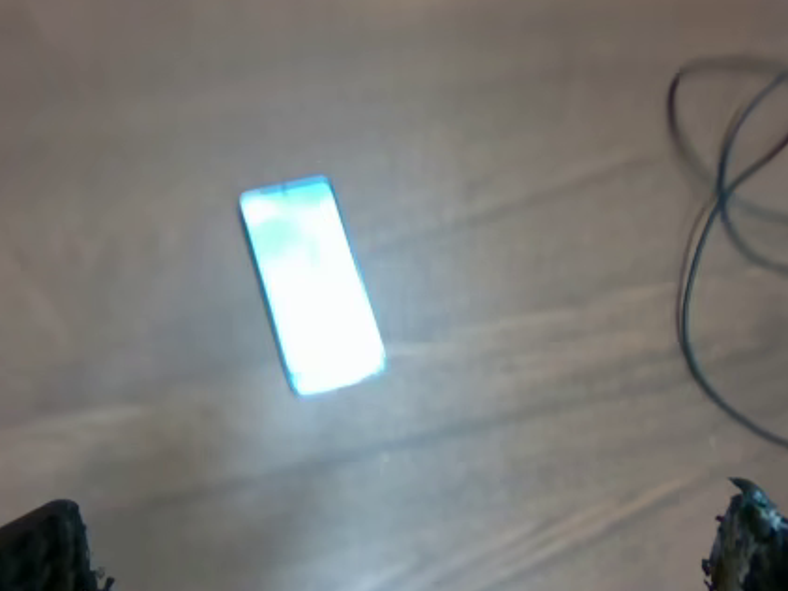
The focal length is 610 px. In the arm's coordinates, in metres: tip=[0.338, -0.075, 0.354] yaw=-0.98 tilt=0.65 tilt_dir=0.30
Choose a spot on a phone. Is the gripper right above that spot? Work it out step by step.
Phone: pixel (319, 307)
Spot straight below the gripper: (273, 446)
Gap right in the image ≈ 0.030 m
Gap up in the image ≈ 0.104 m
Image right, in the arm's axes = (cos(yaw), sin(yaw)) = (cos(-0.98), sin(-0.98)) = (0.557, -0.830)
Image up, in the arm's axes = (-sin(yaw), cos(yaw)) = (0.830, 0.557)
Move = gap right · image right + gap up · image up = 0.030 · (0.557, -0.830) + 0.104 · (0.830, 0.557) = (0.103, 0.033) m
Goal = tip + move = (0.338, -0.075) + (0.103, 0.033) = (0.441, -0.042) m
Length of the move = √(0.103² + 0.033²) = 0.108 m
Lined up (within 0.02 m)? 0.108 ≥ 0.02, so no
